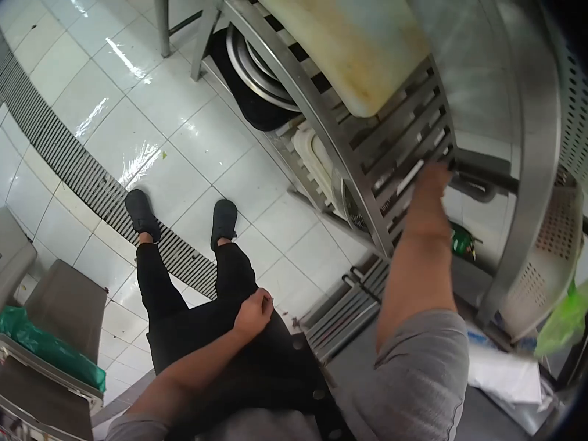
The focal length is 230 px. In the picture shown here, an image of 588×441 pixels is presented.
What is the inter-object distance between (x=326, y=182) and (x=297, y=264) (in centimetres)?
87.8

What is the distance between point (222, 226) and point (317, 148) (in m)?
0.69

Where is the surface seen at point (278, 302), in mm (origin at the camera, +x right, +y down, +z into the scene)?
(-100, 574, 1517)

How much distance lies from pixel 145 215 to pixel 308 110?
2.960ft

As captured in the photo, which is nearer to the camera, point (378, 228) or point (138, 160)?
point (378, 228)

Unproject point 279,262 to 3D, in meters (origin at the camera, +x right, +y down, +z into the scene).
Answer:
(-0.084, 0.251, 1.348)

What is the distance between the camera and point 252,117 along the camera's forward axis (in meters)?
0.62

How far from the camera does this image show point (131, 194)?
0.83 m

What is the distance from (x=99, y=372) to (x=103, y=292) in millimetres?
535

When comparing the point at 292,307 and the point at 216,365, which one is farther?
the point at 292,307

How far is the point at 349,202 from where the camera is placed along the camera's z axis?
67.7 cm

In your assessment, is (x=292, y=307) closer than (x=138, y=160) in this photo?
No

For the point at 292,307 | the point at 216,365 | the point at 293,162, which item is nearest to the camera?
the point at 216,365

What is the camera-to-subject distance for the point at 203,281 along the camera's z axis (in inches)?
47.11

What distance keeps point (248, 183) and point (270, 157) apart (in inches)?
6.67

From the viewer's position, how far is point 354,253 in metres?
1.72

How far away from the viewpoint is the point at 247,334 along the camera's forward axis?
48.0 cm

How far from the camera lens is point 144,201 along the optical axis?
878 mm

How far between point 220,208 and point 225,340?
0.73m

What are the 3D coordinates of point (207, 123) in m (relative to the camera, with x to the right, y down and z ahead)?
(-0.381, -0.440, 0.900)

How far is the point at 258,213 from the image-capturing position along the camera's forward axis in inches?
46.37

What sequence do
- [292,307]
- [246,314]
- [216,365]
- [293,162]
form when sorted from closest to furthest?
[216,365] < [246,314] < [293,162] < [292,307]

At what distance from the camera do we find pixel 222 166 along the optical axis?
100.9cm
